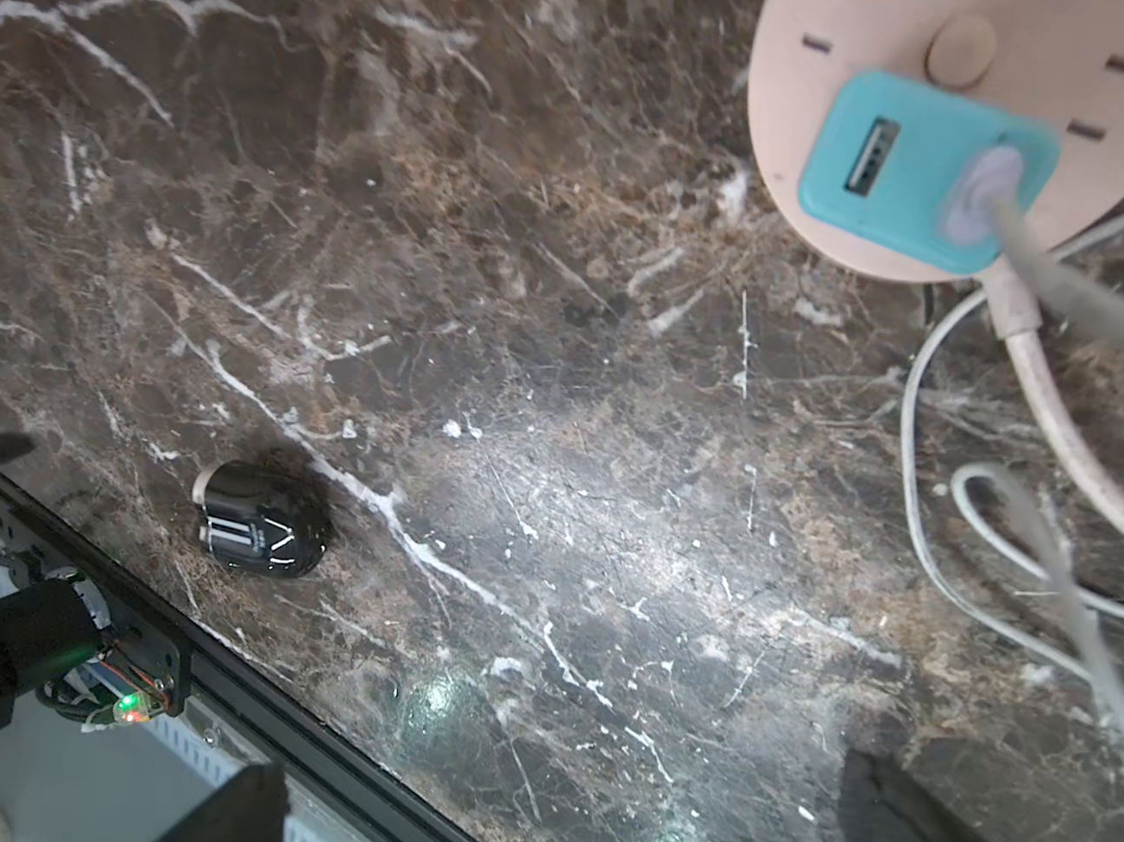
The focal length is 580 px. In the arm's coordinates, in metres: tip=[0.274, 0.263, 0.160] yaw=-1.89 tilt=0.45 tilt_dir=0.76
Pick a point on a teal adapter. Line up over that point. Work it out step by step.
Teal adapter: pixel (905, 137)
Where the gripper would land: (720, 509)
Gap right in the image ≈ 0.041 m
Gap up in the image ≈ 0.101 m
Image right, in the arm's axes = (cos(yaw), sin(yaw)) = (cos(-1.89), sin(-1.89)) = (-0.314, -0.949)
Image up, in the arm's axes = (-sin(yaw), cos(yaw)) = (0.949, -0.314)
Move = gap right × image right + gap up × image up = 0.041 × (-0.314, -0.949) + 0.101 × (0.949, -0.314) = (0.083, -0.071) m
New position = tip + move = (0.274, 0.263) + (0.083, -0.071) = (0.357, 0.192) m
Length of the move = √(0.083² + (-0.071)²) = 0.109 m
Lined up to begin with (within 0.02 m)? 0.109 ≥ 0.02, so no
